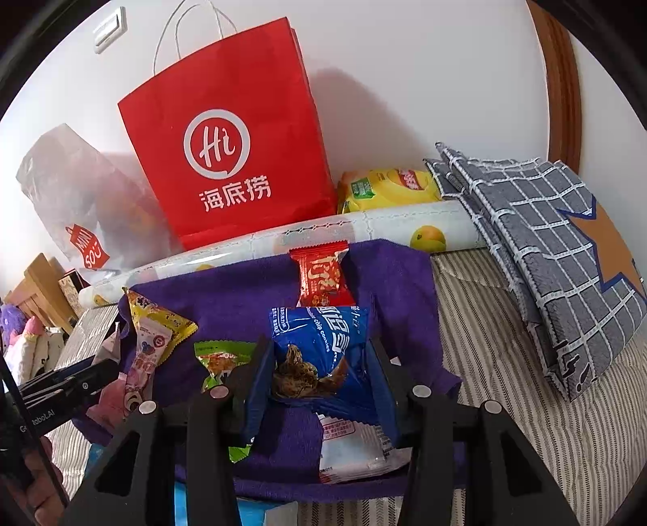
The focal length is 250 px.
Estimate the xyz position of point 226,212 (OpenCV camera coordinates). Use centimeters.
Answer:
(-11.6, -8.5, 28.5)

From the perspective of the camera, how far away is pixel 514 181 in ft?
0.77

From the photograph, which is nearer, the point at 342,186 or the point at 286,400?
the point at 286,400

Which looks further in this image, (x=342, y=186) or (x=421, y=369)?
(x=342, y=186)

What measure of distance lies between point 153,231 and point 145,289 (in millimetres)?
102

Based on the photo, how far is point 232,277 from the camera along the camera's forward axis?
0.26 m

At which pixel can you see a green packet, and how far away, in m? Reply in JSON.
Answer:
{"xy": [218, 360], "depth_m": 0.139}

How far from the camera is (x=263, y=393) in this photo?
0.09 metres

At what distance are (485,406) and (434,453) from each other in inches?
1.19

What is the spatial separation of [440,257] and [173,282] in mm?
312

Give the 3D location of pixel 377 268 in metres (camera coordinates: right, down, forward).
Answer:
(0.052, -0.012, 0.222)

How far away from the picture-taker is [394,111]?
0.30 m

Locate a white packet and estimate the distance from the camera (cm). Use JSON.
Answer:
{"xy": [352, 449], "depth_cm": 11.8}

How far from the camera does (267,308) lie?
23.7 cm

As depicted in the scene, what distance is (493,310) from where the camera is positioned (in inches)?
7.42

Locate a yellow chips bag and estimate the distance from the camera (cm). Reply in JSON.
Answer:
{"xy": [384, 188], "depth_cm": 29.6}

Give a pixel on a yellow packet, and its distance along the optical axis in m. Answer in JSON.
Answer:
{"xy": [158, 320], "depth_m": 0.216}

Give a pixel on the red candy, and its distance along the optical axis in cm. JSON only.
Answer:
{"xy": [322, 275], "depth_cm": 21.9}

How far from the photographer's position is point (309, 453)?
0.13 meters

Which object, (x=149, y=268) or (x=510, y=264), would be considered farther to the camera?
(x=149, y=268)

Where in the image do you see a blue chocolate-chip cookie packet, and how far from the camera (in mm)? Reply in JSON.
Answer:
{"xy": [320, 348], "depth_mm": 110}

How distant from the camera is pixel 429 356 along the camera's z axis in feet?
0.44

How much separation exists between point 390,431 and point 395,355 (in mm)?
97
